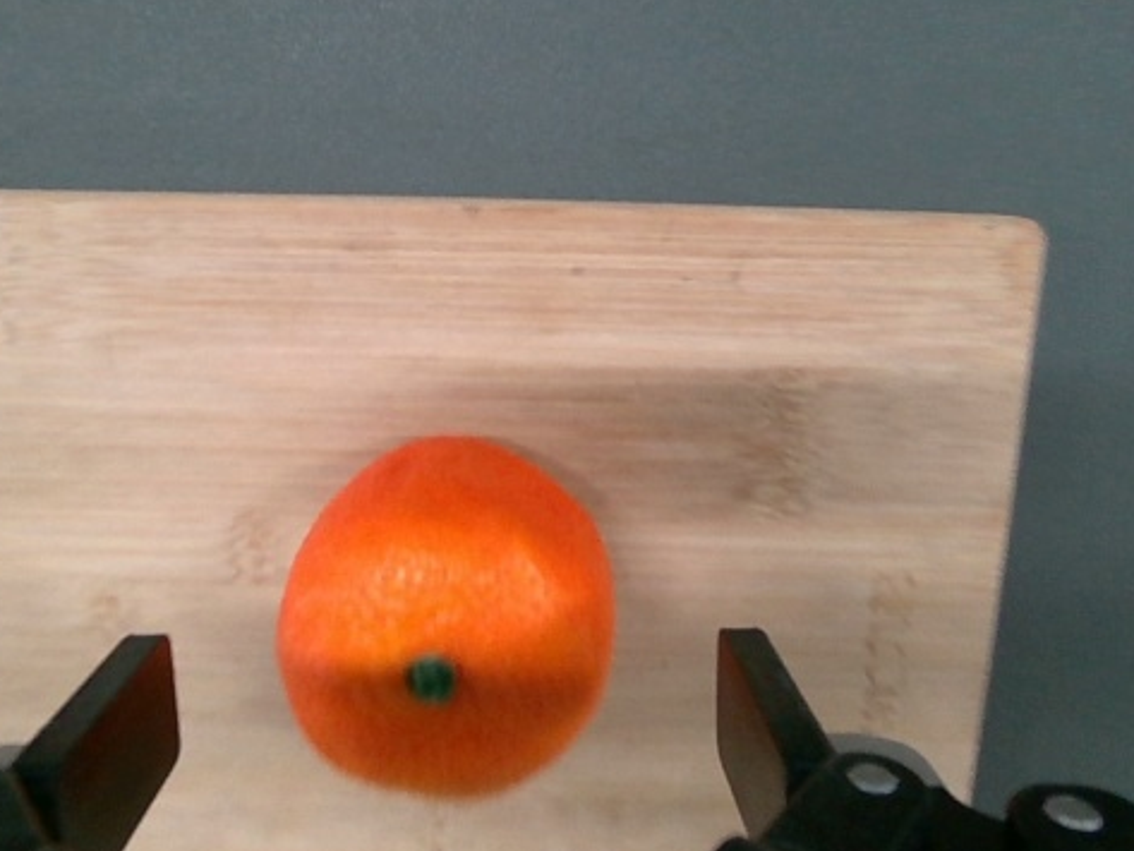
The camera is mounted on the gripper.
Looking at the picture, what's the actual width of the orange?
6.6 cm
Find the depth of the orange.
17.0 cm
